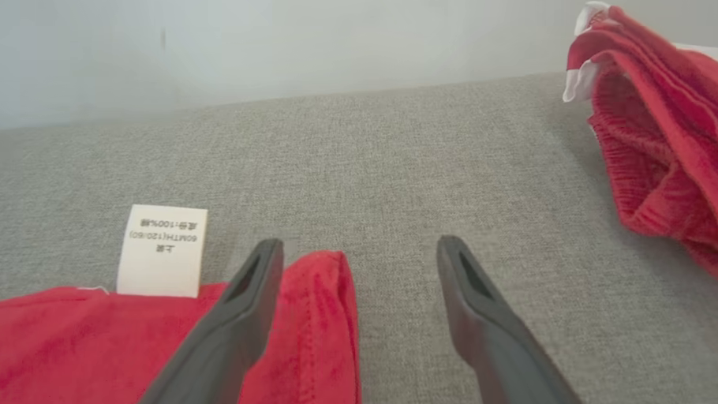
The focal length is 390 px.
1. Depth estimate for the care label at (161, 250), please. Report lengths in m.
0.137 m.
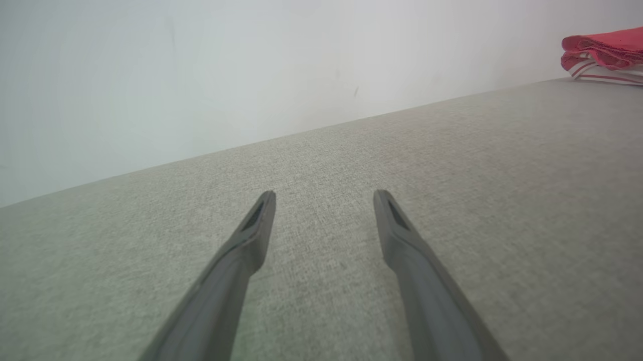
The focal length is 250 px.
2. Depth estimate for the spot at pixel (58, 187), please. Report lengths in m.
0.379 m.
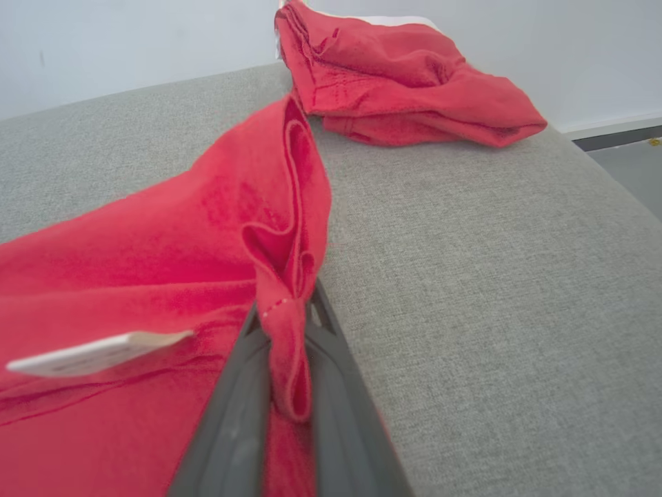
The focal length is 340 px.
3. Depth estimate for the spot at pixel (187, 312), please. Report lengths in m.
0.138 m.
